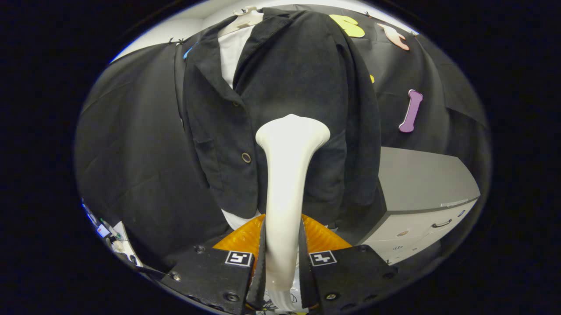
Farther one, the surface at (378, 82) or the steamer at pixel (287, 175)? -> the surface at (378, 82)
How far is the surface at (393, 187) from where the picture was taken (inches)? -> about 8.8in
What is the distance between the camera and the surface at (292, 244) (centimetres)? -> about 10.1cm
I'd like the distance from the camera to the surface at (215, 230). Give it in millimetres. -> about 1144mm
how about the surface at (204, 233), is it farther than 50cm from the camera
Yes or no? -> yes
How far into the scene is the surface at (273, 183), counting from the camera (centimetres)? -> about 12.9cm
